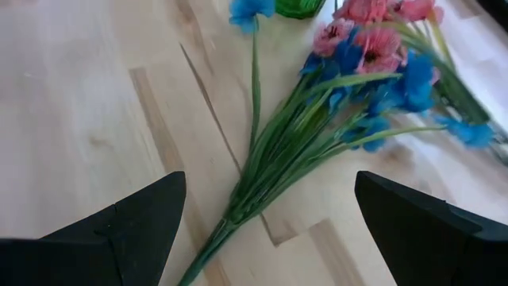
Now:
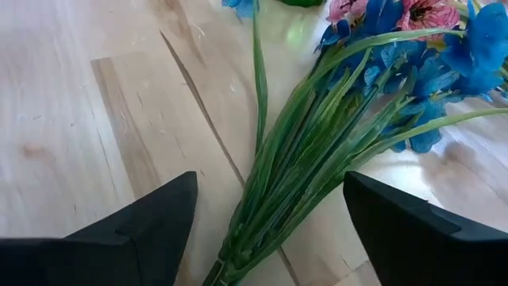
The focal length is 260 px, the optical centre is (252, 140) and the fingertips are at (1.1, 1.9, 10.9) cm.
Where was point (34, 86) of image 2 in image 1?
[91, 91]
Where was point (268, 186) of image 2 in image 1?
[256, 175]
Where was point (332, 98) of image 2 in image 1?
[305, 115]
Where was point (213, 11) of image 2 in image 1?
[222, 24]
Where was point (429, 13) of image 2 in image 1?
[379, 58]
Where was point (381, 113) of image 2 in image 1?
[340, 125]
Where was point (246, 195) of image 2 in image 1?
[241, 179]
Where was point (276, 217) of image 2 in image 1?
[259, 195]
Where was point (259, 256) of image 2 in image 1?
[248, 217]
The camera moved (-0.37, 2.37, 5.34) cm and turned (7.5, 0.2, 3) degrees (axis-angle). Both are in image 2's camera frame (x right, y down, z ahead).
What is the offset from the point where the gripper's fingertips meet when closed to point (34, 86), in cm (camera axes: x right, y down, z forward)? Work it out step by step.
Match in image 1: (91, 91)
Lens distortion: small
Corrected for the turn = (91, 91) rotated by (-7.5, -0.2, -3) degrees = (91, 134)
Disparity in x = 91 - 34 = 57 px
Pixels from centre = 91 - 252 = -161 px
Depth = (focal length · move right - pixels from centre · move ahead) / disparity = (260 · (-0.37) - (-161) · 5.34) / 57 = (-96.2 - (-859.74)) / 57 = 763.54 / 57 = 13.4 cm
Right of the camera ≈ -11.4 cm
Down from the camera ≈ -2.8 cm
From the fingertips = (right, down, depth) - fingertips = (-11.4, -2.8, 13.4) - (1.1, 1.9, 10.9) = (-12.5, -4.7, 2.5) cm
Between the fingers? no
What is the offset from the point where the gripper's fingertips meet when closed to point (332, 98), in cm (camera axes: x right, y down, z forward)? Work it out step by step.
Match in image 1: (305, 115)
Lens distortion: small
Corrected for the turn = (305, 115) rotated by (-7.5, -0.2, -3) degrees = (303, 146)
Disparity in y = 146 - 98 = 48 px
Pixels from centre = 146 - 140 = 6 px
Depth = (focal length · move down - pixels from centre · move ahead) / disparity = (260 · 2.37 - 6 · 5.34) / 48 = (616.2 - 32.04) / 48 = 584.16 / 48 = 12.2 cm
Right of the camera = (x - centre x) · depth / focal length = (332 - 252) · 12.2 / 260 = 3.8 cm
Down from the camera = (y - centre y) · depth / focal length = (98 - 140) · 12.2 / 260 = -2.0 cm
From the fingertips = (right, down, depth) - fingertips = (3.8, -2.0, 12.2) - (1.1, 1.9, 10.9) = (2.7, -3.9, 1.3) cm
Between the fingers? no
